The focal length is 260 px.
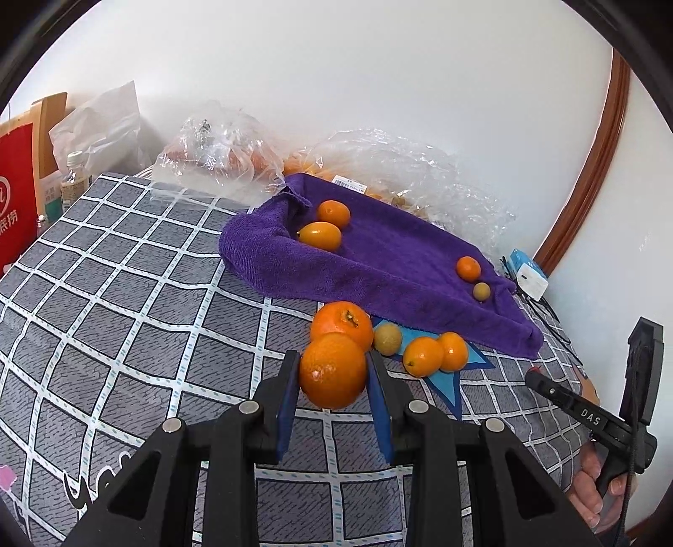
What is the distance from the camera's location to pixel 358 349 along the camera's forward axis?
0.11m

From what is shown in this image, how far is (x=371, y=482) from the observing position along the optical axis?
111mm

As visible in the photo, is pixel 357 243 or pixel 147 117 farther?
pixel 147 117

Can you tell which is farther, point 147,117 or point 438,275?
point 147,117

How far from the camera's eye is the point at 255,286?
0.19 metres

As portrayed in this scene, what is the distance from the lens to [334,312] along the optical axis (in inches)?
6.43

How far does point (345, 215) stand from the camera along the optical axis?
0.30 metres

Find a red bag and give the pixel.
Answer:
(15, 202)

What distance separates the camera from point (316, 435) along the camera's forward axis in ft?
0.41

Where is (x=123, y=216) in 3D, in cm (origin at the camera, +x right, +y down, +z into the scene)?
(-20.9, -7.6, 18.9)

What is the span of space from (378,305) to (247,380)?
12.4 centimetres

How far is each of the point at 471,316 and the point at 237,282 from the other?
0.713 feet

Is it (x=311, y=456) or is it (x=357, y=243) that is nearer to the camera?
(x=311, y=456)

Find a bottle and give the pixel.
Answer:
(76, 177)

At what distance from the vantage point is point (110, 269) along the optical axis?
0.478 ft

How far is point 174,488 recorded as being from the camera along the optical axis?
0.04 metres

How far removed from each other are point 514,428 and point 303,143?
0.55 metres

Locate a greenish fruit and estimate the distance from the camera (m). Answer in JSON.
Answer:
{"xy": [480, 291], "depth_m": 0.312}

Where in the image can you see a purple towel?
(400, 269)

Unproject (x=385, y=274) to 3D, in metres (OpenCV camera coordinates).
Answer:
(0.043, -0.014, 0.207)

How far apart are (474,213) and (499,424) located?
49.9 cm
